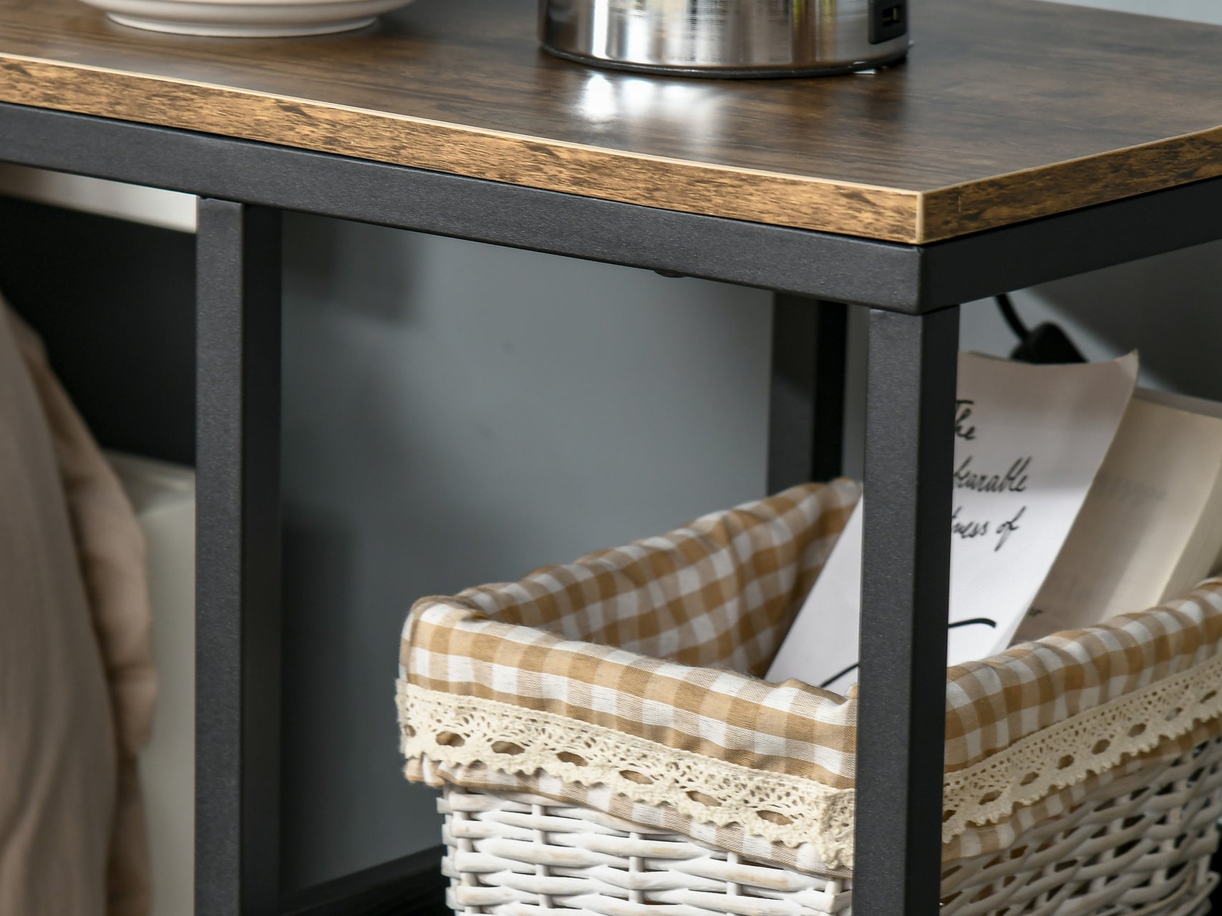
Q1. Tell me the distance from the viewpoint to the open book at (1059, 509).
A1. ~1240mm.

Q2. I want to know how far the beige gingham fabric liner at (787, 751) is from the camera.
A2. ~1120mm.

